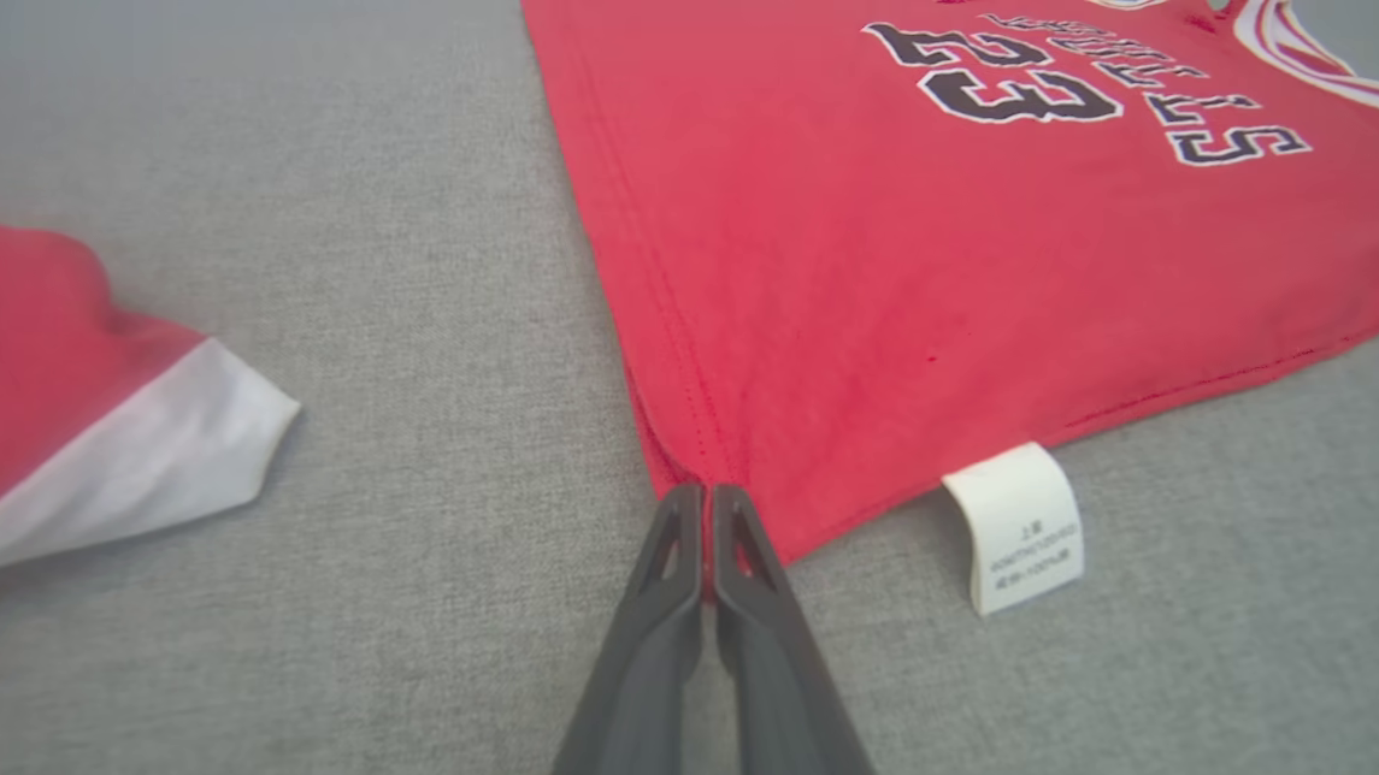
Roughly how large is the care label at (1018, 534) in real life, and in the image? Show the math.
Real span ≈ 2.9 cm
Edges: (995, 457), (1037, 595)
Span in pixels = √((1037 - 995)² + (595 - 457)²) = 144 px
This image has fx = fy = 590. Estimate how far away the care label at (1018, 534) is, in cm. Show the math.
Depth = focal length · real span / span in pixels = 590 · 2.9 / 144 = 11.9 cm
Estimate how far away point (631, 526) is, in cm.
11.9
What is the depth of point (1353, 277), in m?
0.171
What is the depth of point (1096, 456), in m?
0.138
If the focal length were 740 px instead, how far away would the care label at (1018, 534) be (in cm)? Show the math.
Depth = focal length · real span / span in pixels = 740 · 2.9 / 144 = 14.9 cm
